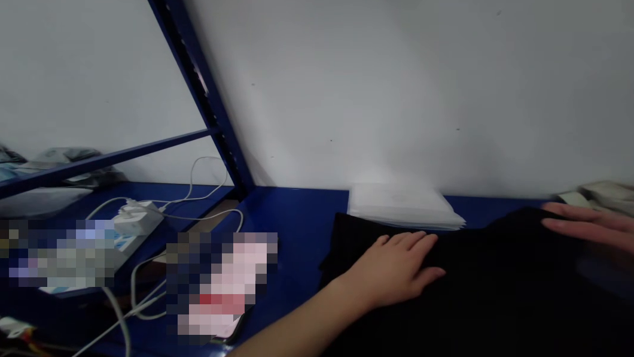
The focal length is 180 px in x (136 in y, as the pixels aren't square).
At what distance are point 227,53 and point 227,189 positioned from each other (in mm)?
417

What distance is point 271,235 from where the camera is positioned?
0.352 m

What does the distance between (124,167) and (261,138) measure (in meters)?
0.548

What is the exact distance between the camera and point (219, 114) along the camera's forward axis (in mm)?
396

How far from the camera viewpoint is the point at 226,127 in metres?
0.416

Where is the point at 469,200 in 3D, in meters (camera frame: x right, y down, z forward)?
(0.322, 0.060, 0.400)

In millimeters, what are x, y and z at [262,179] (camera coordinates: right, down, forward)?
(-156, 2, 532)

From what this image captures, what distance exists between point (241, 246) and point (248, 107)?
369 millimetres

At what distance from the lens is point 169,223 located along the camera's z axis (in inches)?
17.42

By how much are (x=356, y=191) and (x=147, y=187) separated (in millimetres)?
757

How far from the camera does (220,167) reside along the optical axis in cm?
54.8

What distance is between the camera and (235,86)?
36.1cm

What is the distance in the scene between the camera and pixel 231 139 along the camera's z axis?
441 mm

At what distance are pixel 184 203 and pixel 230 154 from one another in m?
0.224

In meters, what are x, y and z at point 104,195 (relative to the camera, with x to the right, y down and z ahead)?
(-0.793, 0.080, 0.687)

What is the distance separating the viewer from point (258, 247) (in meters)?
0.348

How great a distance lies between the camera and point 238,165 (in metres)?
0.485

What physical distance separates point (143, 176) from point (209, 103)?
0.481 metres
